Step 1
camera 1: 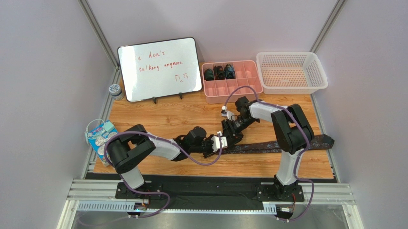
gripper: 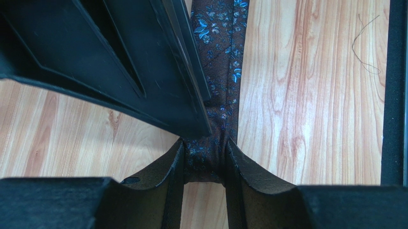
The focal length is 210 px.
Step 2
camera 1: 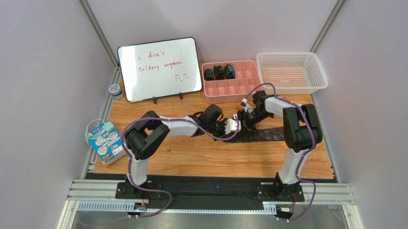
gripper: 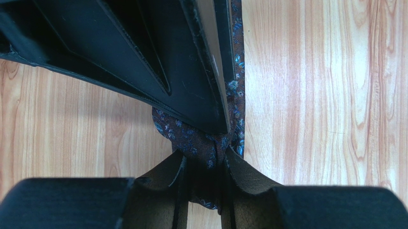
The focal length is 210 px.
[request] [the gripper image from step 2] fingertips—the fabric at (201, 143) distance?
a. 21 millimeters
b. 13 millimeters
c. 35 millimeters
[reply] c
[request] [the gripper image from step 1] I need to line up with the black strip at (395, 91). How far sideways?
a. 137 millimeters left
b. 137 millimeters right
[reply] b
